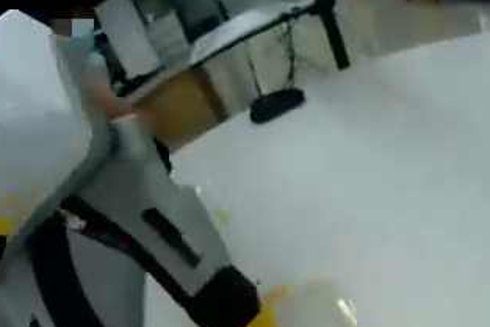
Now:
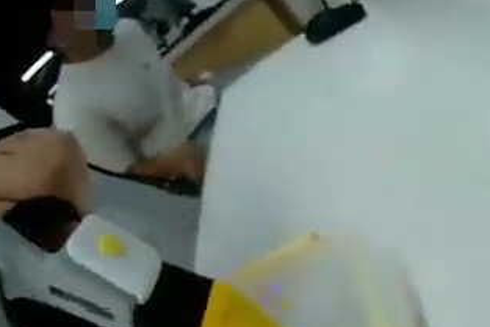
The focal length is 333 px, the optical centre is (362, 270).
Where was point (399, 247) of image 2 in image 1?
[360, 299]
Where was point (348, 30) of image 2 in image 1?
[290, 113]
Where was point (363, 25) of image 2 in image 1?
[305, 109]
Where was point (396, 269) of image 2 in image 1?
[360, 317]
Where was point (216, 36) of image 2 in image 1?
[146, 106]
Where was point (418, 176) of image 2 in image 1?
[370, 240]
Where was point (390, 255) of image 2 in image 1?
[353, 306]
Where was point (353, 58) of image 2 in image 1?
[298, 139]
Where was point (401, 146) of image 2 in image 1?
[351, 217]
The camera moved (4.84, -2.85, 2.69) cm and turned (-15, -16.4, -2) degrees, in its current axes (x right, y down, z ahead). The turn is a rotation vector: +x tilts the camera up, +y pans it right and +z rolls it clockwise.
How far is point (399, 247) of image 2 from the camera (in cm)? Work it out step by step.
In image 1: (360, 299)
Lens distortion: small
Without the rotation = (360, 299) rotated by (15, 16.4, 2) degrees = (459, 212)
Disparity in x = 459 - 399 = 60 px
Pixels from centre = 459 - 362 = 97 px
Depth = (focal length * move right - pixels from centre * move ahead) / disparity = (333 * 4.84 - 97 * 2.69) / 60 = (1611.72 - 260.93) / 60 = 1350.79 / 60 = 22.5 cm
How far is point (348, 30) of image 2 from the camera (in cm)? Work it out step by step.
In image 1: (290, 113)
Lens distortion: too large to triangulate
Depth by eye ~ 39.2 cm
